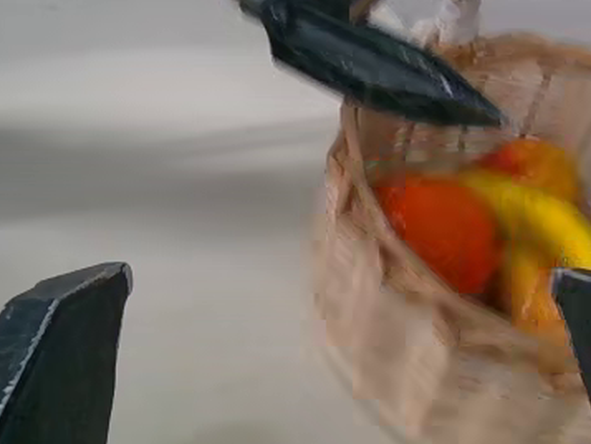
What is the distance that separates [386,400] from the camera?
27.8 cm

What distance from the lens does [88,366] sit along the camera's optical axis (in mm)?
82

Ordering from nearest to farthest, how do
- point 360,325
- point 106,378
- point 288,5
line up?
1. point 106,378
2. point 288,5
3. point 360,325

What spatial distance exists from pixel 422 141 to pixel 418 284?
6.00 inches

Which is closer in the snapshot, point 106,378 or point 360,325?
point 106,378

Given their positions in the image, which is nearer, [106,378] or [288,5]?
[106,378]

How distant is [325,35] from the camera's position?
0.608ft

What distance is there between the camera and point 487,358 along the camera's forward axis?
0.22m

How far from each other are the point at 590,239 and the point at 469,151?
10.7cm

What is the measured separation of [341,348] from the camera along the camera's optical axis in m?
0.29

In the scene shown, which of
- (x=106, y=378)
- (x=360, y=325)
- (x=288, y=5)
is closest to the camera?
(x=106, y=378)

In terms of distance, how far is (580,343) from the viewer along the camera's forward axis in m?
0.10

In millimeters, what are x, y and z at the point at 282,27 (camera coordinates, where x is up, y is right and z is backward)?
(57, -4, -190)

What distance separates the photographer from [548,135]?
1.195ft

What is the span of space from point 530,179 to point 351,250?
0.467 ft

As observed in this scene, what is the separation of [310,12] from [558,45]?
0.19 metres

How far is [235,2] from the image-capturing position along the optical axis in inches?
8.20

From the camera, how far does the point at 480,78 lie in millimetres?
341

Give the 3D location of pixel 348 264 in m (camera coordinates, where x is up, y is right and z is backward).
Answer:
(-0.017, 0.021, -0.259)

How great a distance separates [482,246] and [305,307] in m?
0.09

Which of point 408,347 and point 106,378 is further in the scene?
point 408,347

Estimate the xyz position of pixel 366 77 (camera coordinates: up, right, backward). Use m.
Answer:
(0.041, 0.020, -0.184)

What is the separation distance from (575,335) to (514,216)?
21.9cm
